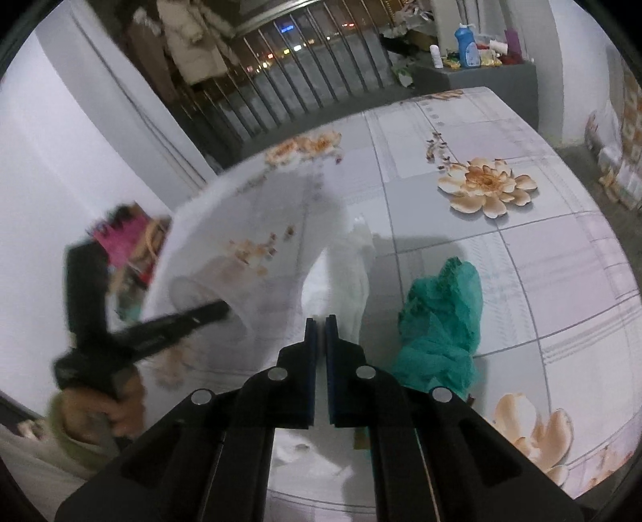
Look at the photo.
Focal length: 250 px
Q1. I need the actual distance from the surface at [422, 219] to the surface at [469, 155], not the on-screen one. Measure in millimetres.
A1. About 121mm.

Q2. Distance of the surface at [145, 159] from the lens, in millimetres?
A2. About 958mm.

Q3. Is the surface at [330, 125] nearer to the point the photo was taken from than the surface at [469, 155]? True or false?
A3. False.

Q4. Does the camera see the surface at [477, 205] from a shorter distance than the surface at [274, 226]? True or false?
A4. True.

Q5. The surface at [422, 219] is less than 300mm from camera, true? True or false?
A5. True.

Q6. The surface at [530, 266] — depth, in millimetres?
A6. About 142mm.

